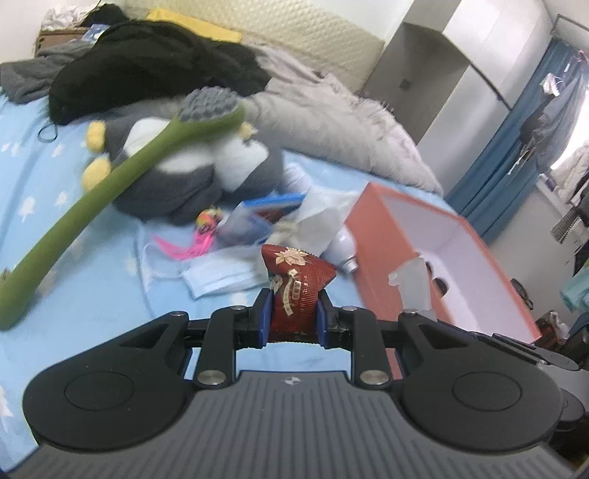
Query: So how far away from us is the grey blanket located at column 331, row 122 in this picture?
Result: From where the picture was taken, the grey blanket located at column 331, row 122 is about 68.8 cm away.
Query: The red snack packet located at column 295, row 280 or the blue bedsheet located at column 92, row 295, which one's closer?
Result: When the blue bedsheet located at column 92, row 295 and the red snack packet located at column 295, row 280 are compared by distance to the camera, the closer is the red snack packet.
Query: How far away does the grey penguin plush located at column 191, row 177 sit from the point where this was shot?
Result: Along the camera's viewing axis, the grey penguin plush located at column 191, row 177 is 34.6 cm out.
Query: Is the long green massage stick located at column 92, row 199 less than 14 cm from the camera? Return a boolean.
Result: false
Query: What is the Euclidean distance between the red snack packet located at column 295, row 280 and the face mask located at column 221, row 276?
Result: distance from the red snack packet located at column 295, row 280 to the face mask located at column 221, row 276 is roughly 20.1 cm
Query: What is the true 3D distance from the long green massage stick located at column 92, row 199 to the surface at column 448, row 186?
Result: The distance from the long green massage stick located at column 92, row 199 to the surface at column 448, row 186 is 266.3 cm.
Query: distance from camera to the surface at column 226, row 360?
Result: From the viewpoint of this photo, the surface at column 226, row 360 is 6.9 cm away.
